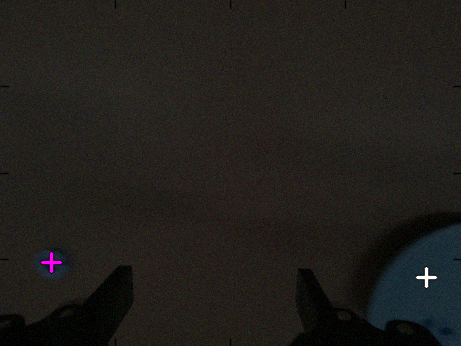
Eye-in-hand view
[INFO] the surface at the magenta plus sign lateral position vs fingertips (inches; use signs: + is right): -7.2
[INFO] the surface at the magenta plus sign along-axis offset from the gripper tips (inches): 4.9
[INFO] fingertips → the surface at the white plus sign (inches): 9.6
